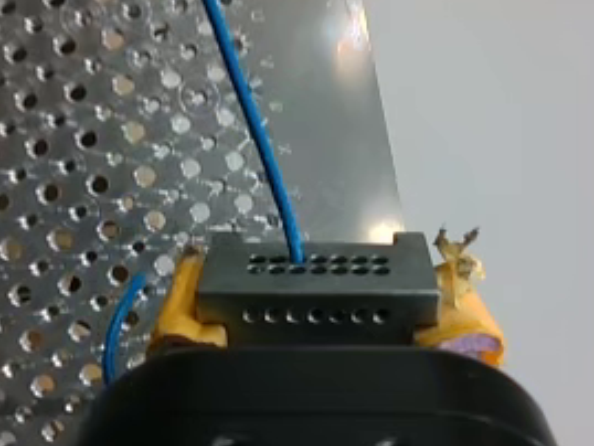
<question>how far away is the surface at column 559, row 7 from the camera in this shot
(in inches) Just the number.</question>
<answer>14.0</answer>
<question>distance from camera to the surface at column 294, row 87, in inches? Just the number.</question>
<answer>12.5</answer>
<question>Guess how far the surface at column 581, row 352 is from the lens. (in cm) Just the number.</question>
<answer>36.0</answer>
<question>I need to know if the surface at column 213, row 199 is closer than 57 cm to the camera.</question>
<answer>yes</answer>
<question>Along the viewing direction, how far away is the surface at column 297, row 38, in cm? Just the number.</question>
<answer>31.8</answer>
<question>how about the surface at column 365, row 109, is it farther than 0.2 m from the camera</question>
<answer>yes</answer>
